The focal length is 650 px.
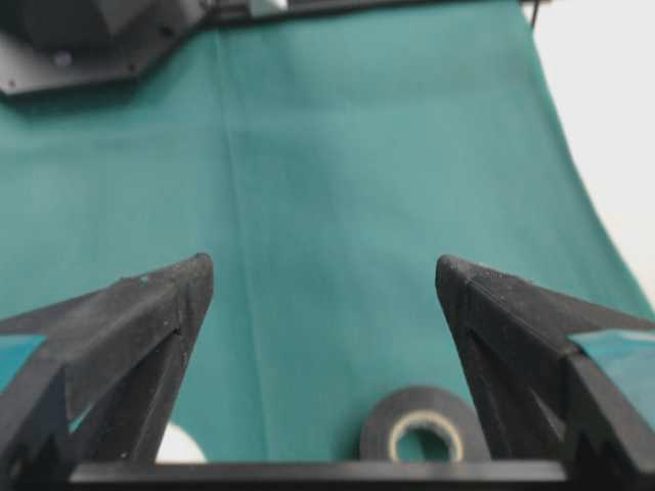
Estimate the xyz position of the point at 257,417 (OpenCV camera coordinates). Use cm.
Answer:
(-3.3, 9.6, 35.2)

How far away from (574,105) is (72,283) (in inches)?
14.32

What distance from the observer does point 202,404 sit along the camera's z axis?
355mm

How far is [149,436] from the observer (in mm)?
125

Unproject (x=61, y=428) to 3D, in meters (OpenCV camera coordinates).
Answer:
(-0.035, 0.026, 0.088)

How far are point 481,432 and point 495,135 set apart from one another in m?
0.213

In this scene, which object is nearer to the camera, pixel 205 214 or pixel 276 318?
pixel 276 318

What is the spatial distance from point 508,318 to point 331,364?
10.09 inches

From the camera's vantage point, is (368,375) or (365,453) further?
(368,375)

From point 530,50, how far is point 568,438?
0.448 meters

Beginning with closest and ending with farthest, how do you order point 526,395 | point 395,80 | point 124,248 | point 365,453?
point 526,395 < point 365,453 < point 124,248 < point 395,80

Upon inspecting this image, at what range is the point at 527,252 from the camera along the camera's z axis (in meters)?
0.406

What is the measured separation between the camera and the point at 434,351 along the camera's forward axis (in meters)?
0.372

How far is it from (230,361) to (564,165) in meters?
0.258

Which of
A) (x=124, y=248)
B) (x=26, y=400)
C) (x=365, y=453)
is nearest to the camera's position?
(x=26, y=400)

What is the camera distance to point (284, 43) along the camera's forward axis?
0.492 metres

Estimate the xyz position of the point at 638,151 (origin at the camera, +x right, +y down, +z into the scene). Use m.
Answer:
(0.222, -0.062, 0.449)

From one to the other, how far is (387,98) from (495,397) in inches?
14.22

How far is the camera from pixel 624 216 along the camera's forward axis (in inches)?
16.62

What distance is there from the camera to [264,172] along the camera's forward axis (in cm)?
43.2

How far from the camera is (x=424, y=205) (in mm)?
422

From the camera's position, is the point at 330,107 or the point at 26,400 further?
the point at 330,107

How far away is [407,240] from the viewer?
0.408m
